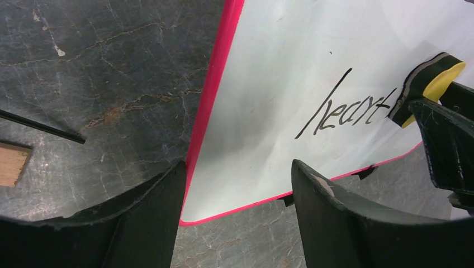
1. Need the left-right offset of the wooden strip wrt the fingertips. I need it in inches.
5.8 inches to the left.
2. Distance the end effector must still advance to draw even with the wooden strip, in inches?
Looks like 0.4 inches.
